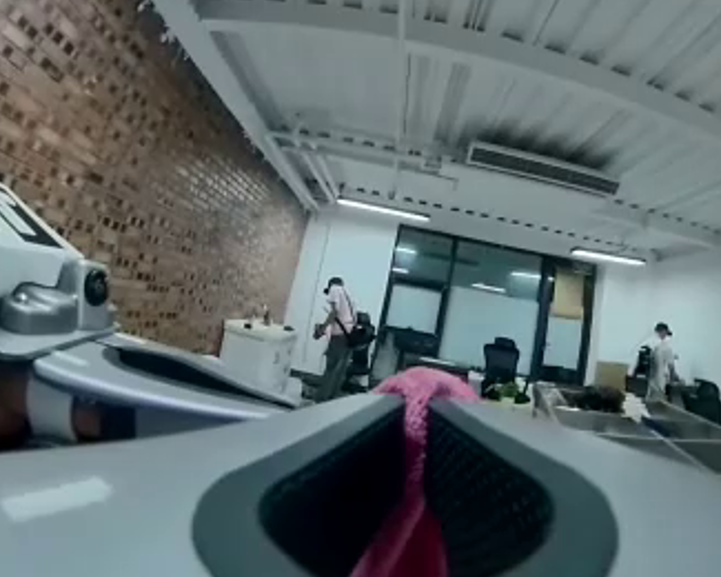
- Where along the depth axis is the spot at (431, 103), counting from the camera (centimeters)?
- 238.0 cm from the camera.
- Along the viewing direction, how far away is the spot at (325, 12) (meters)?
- Approximately 1.702 m.
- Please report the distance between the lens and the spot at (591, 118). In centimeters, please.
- It's about 191.9 cm away.
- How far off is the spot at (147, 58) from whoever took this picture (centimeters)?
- I'd say 184.5 cm.
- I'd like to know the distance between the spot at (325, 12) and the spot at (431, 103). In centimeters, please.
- Around 111.9 cm.
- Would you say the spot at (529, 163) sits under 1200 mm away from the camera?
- No.
